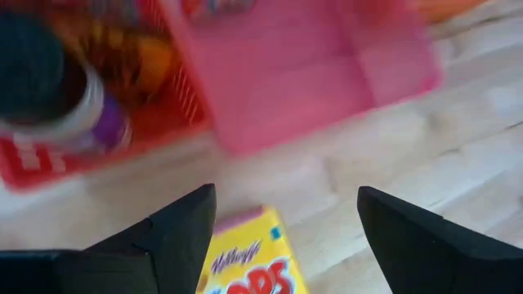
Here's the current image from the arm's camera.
Operator: Right or left: which way to slide the gripper toward the yellow cereal box seen at (254, 265)?
Robot: left
Operator: To get my fingers lined up with the spice jar seen at (49, 90), which way and how far do I move sideways in cm? No need to be exact. Write numbers in words.
Robot: nine centimetres left
Operator: how far forward must the claw go to be level with the yellow cereal box seen at (254, 265)
[cm] No need to be exact. Write numbers in words.
Robot: four centimetres
